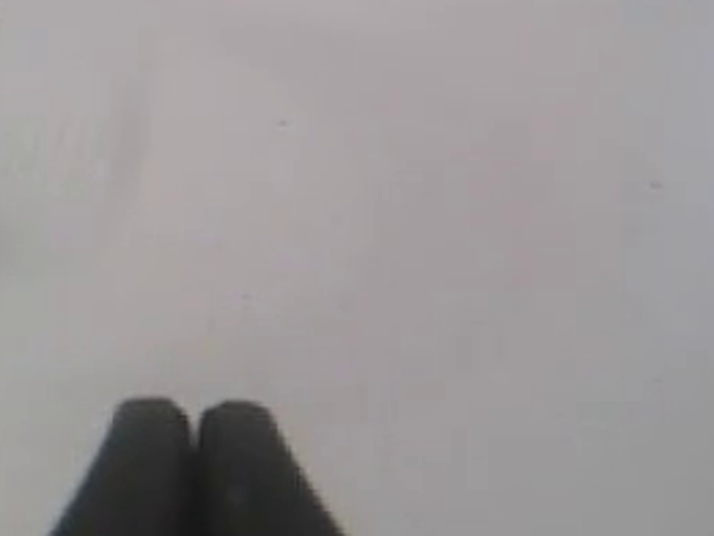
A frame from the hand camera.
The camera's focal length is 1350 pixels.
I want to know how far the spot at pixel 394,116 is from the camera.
444 mm
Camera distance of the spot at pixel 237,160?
415 mm
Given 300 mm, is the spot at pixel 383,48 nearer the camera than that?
nope
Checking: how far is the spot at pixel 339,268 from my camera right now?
381 mm
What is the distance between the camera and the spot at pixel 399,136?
436 mm
